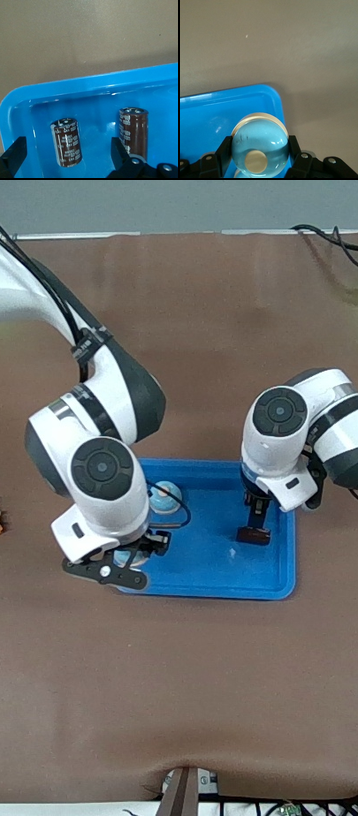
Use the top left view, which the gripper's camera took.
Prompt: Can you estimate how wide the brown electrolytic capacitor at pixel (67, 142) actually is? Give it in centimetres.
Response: approximately 2.8 centimetres

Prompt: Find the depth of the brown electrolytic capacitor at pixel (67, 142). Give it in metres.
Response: approximately 0.149 metres

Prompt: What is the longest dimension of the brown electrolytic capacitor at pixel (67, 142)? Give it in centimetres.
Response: approximately 5.2 centimetres

